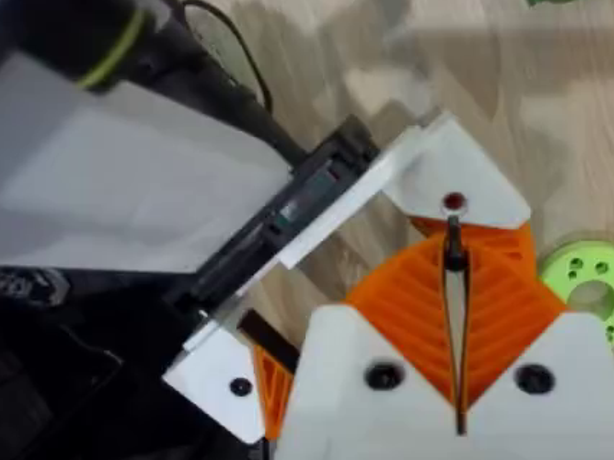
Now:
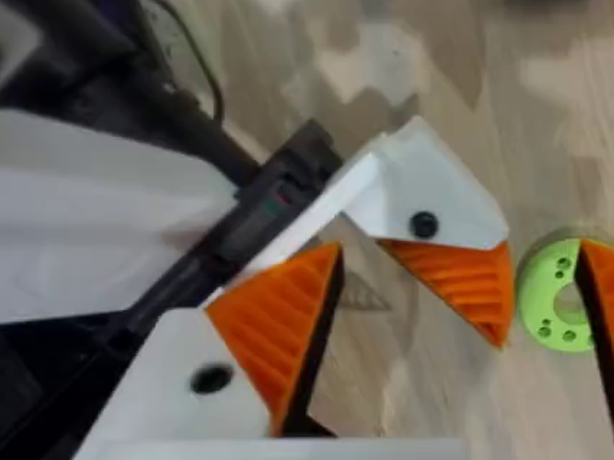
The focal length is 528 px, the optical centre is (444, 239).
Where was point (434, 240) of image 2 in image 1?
[464, 219]
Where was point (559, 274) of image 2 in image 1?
[573, 274]
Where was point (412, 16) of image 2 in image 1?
[434, 35]
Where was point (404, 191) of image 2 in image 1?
[437, 174]
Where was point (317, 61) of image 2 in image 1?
[347, 77]
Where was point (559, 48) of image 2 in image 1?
[569, 63]
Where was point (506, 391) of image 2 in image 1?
hidden
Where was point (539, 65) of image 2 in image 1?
[551, 79]
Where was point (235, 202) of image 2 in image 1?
[291, 178]
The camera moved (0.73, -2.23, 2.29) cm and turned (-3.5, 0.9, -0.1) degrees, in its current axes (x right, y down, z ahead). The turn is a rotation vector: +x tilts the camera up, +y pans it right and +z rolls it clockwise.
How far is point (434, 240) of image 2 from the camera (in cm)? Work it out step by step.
Match in image 1: (464, 219)
Lens distortion: small
Corrected for the turn = (464, 219) rotated by (3.5, -0.9, 0.1) degrees = (456, 187)
Parallax in y = 187 − 240 = -53 px
Pixels from centre = 187 − 239 = -52 px
Depth = (focal length × move down − pixels from centre × move ahead) ÷ parallax = (528 × (-2.23) − (-52) × 2.29) ÷ (-53) = (-1177.44 − (-119.08)) ÷ (-53) = -1058.36 ÷ (-53) = 20.0 cm
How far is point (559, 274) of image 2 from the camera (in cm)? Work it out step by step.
Match in image 1: (573, 274)
Lens distortion: small
Corrected for the turn = (573, 274) rotated by (3.5, -0.9, 0.1) degrees = (564, 242)
Parallax in y = 242 − 274 = -32 px
Pixels from centre = 242 − 239 = 3 px
Depth = (focal length × move down − pixels from centre × move ahead) ÷ parallax = (528 × (-2.23) − 3 × 2.29) ÷ (-32) = (-1177.44 − 6.87) ÷ (-32) = -1184.31 ÷ (-32) = 37.0 cm
